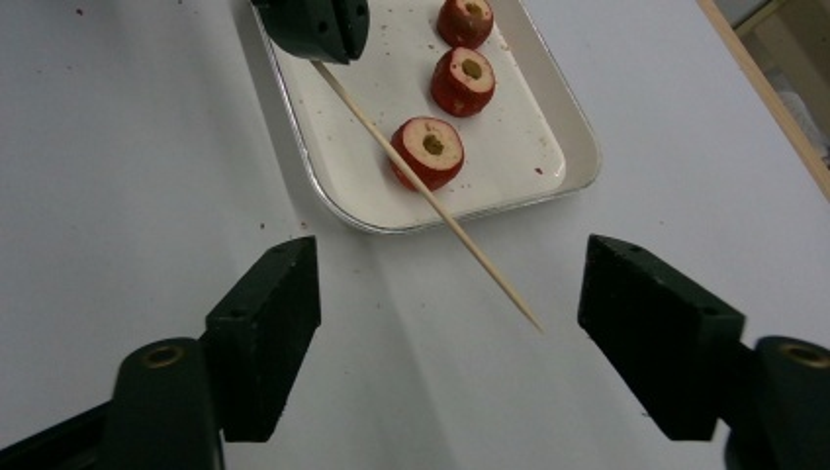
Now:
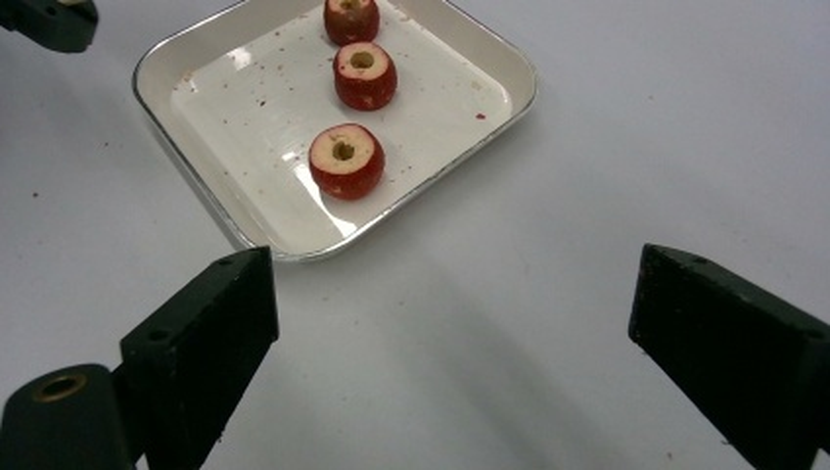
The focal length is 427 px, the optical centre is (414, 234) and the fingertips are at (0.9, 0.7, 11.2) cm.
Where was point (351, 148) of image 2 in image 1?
[440, 146]
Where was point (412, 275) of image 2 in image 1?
[440, 283]
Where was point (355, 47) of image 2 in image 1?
[469, 54]
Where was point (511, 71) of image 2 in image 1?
[579, 146]
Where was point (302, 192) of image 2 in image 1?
[367, 159]
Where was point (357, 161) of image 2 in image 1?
[443, 161]
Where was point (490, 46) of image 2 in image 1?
[571, 115]
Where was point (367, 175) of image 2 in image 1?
[444, 177]
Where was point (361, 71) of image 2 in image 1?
[468, 78]
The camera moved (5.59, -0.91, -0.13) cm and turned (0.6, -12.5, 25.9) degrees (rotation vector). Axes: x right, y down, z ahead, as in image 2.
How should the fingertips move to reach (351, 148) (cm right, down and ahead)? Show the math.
In image 1: (440, 146)
Lens distortion: small
With the camera's turn undone = (440, 146) rotated by (-0.6, 12.5, -25.9) degrees = (491, 125)
Disparity in x = 491 − 351 = 140 px
Pixels from centre = 491 − 414 = 77 px
Depth = (focal length × move right − pixels from centre × move ahead) ÷ disparity = (427 × 5.59 − 77 × (-0.13)) ÷ 140 = (2386.93 − (-10.01)) ÷ 140 = 2396.94 ÷ 140 = 17.1 cm
Right of the camera = (x − centre x) × depth ÷ focal length = (351 − 414) × 17.1 ÷ 427 = -2.5 cm
Down from the camera = (y − centre y) × depth ÷ focal length = (148 − 234) × 17.1 ÷ 427 = -3.4 cm
Offset = (right, down, depth) − fingertips = (-2.5, -3.4, 17.1) − (0.9, 0.7, 11.2) = (-3.4, -4.1, 5.9) cm
Would the fingertips close on that exact spot? no
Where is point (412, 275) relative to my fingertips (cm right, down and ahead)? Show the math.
In image 1: (440, 283)
Lens distortion: small
With the camera's turn undone = (440, 283) rotated by (-0.6, 12.5, -25.9) degrees = (554, 251)
Disparity in x = 554 − 412 = 142 px
Pixels from centre = 554 − 414 = 140 px
Depth = (focal length × move right − pixels from centre × move ahead) ÷ disparity = (427 × 5.59 − 140 × (-0.13)) ÷ 142 = (2386.93 − (-18.2)) ÷ 142 = 2405.13 ÷ 142 = 16.9 cm
Right of the camera = (x − centre x) × depth ÷ focal length = (412 − 414) × 16.9 ÷ 427 = -0.1 cm
Down from the camera = (y − centre y) × depth ÷ focal length = (275 − 234) × 16.9 ÷ 427 = 1.6 cm
Offset = (right, down, depth) − fingertips = (-0.1, 1.6, 16.9) − (0.9, 0.7, 11.2) = (-1.0, 0.9, 5.7) cm
Would the fingertips close on that exact spot? no
